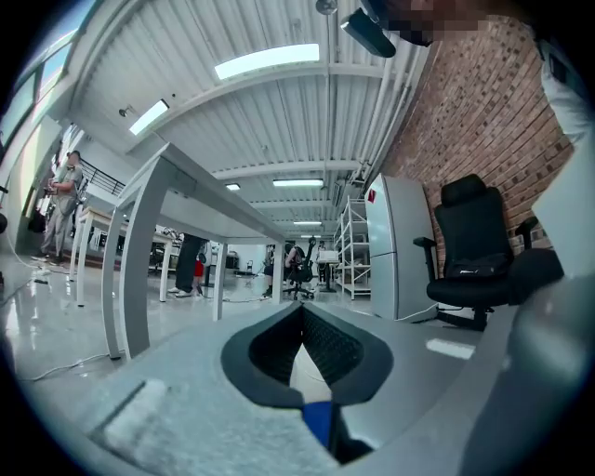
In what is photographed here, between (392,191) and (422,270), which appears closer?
(422,270)

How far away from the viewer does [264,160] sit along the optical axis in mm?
2959

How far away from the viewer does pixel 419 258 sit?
3.453 ft

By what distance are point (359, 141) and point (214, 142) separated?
114.47 inches

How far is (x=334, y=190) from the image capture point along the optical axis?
13.186 ft

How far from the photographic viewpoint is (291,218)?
4.96 metres

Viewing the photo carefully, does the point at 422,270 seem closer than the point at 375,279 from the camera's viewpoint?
Yes

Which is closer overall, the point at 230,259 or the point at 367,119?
the point at 367,119

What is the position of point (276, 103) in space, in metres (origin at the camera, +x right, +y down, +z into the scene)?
(-0.353, -1.984, 1.674)

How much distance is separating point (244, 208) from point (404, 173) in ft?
7.05

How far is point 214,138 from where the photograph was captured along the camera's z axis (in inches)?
87.74

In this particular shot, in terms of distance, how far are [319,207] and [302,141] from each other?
2.39 m

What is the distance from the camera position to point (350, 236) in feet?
7.93

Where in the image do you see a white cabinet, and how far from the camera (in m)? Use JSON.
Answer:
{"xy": [394, 246], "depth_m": 1.102}

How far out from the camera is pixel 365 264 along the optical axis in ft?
10.12

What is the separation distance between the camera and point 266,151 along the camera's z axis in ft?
8.78

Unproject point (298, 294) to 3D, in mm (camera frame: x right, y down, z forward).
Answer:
(-17, 1148, 2543)

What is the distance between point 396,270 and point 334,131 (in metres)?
2.43
